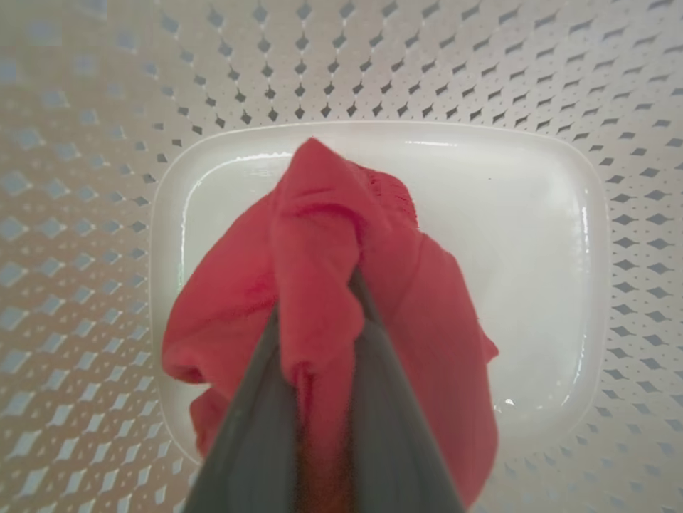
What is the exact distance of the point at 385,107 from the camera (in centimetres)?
17.0

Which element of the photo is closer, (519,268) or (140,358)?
(140,358)

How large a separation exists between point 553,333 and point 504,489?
0.092 m

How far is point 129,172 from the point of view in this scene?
0.142 m

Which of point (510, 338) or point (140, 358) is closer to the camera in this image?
point (140, 358)

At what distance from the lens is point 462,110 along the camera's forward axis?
0.169 m

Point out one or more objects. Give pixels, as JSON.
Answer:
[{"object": "red garment", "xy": [321, 214]}, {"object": "perforated walls", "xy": [57, 249]}]

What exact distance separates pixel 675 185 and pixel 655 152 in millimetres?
19

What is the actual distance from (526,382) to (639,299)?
0.254ft

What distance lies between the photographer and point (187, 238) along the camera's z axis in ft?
0.625

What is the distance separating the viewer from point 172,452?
0.178 meters

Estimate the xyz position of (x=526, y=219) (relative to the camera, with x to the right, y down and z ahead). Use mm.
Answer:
(108, -21, 207)

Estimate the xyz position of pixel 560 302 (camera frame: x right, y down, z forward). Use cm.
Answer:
(13.3, 2.8, 21.5)

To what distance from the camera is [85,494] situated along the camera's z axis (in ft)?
0.413

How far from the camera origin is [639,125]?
15.9cm

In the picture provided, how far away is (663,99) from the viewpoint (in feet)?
0.461

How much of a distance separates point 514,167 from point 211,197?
0.171 metres
